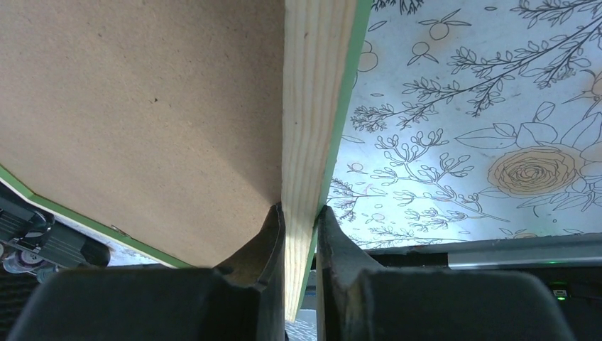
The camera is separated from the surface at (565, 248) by 19.6 cm.
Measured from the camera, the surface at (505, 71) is 11.9 cm away.
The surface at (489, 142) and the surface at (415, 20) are 7.2 cm apart.
